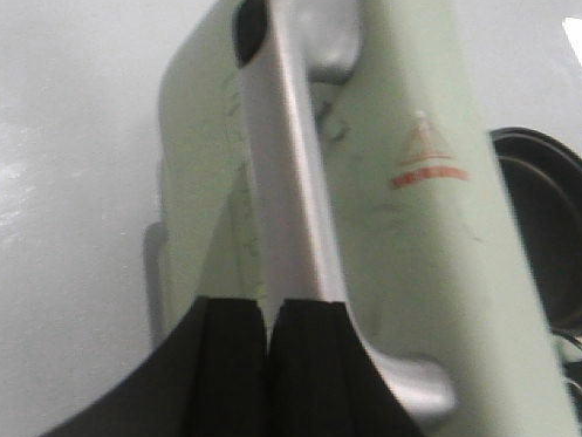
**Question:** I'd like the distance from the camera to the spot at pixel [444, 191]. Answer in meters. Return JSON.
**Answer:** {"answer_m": 0.159}

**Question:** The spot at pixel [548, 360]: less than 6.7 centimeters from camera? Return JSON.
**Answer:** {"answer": false}

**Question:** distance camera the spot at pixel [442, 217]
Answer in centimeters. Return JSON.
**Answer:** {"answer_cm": 15.6}

